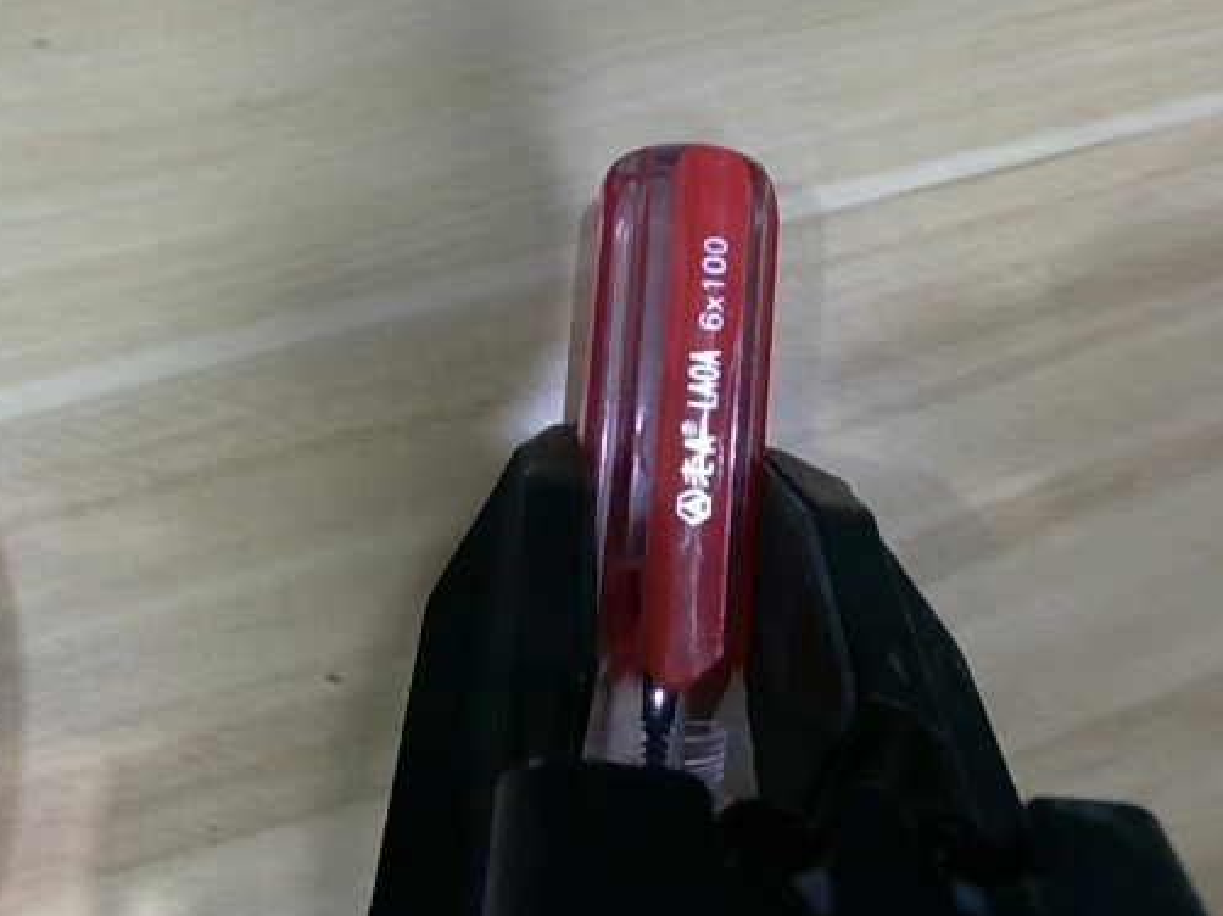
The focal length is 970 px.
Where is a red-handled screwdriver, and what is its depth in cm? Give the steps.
Pixel: (676, 444)
Endpoints: (576, 421), (763, 436)
Apparent size = √((763 - 576)² + (436 - 421)²) = 188 px
Physical size ≈ 2.2 cm
Depth = focal length · physical size / apparent size = 970 · 2.2 / 188 = 11.4 cm
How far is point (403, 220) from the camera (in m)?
0.13
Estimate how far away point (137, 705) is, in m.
0.12
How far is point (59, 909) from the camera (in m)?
0.12
